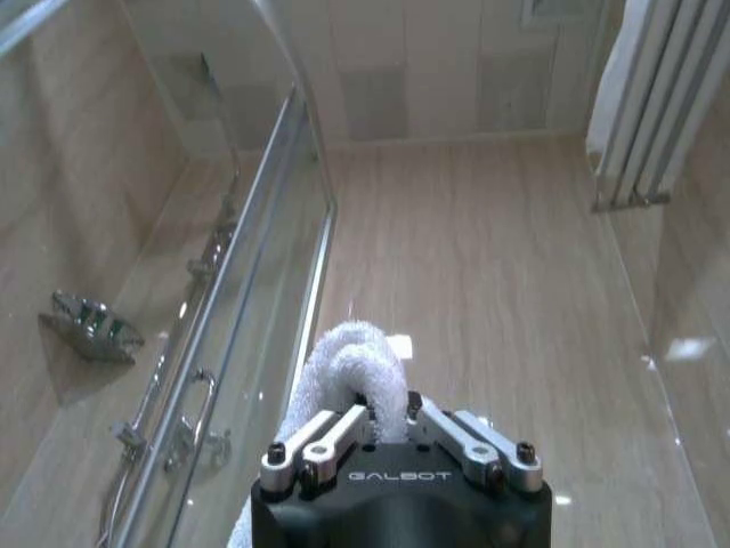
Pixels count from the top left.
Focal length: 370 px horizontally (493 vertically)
### What's the depth of the spot at [284, 166] in this frame?
114.6 cm.

### What distance separates the spot at [640, 393] from the camera?
105.4 cm.

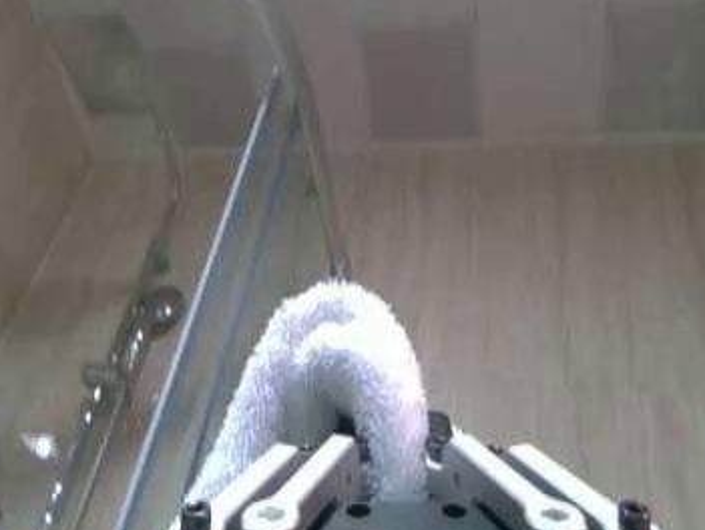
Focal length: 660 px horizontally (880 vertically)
### What's the depth of the spot at [179, 29] in this frame?
167.5 cm.

### What distance separates the spot at [65, 522] from the camera?
135.7 cm.

